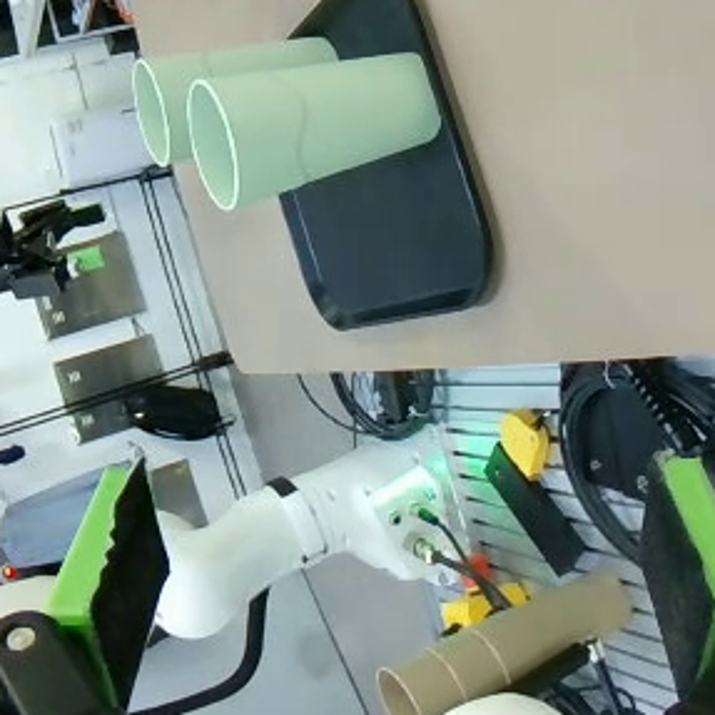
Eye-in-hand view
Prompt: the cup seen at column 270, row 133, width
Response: approx. 2.8 inches

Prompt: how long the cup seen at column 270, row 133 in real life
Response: approx. 6.6 inches

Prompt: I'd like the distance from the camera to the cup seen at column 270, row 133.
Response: approx. 21.5 inches

